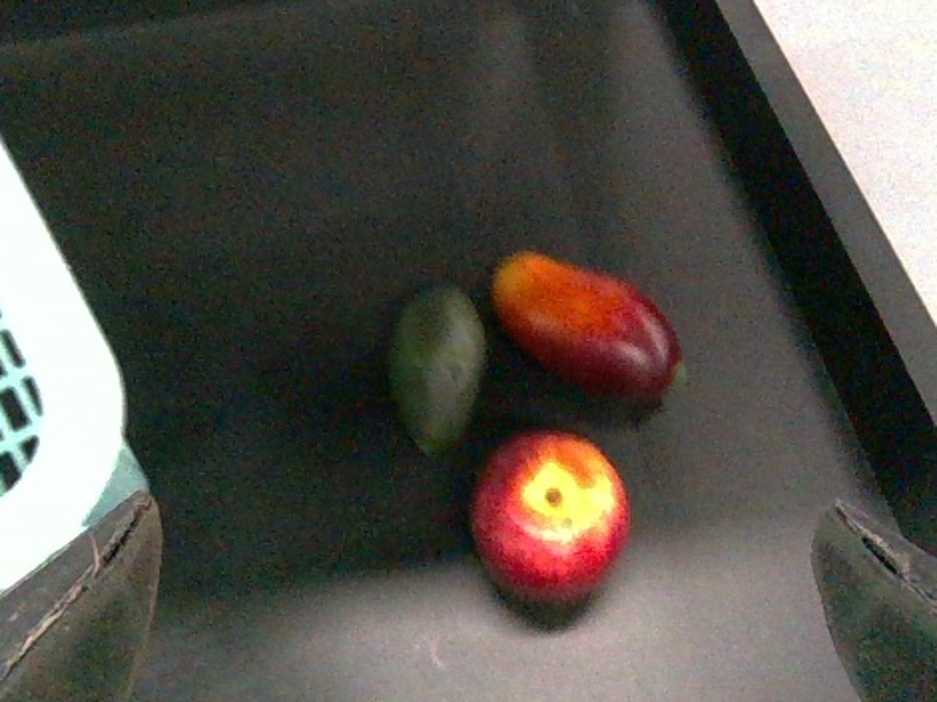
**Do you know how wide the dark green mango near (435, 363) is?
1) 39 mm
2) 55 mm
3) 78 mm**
2) 55 mm

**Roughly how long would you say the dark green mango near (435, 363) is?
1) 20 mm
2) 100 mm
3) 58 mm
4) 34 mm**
2) 100 mm

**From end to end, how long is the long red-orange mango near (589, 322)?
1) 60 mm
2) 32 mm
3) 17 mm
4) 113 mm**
4) 113 mm

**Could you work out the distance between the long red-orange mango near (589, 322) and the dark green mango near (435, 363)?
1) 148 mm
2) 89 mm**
2) 89 mm

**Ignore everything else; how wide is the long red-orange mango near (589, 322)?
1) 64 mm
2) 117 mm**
1) 64 mm

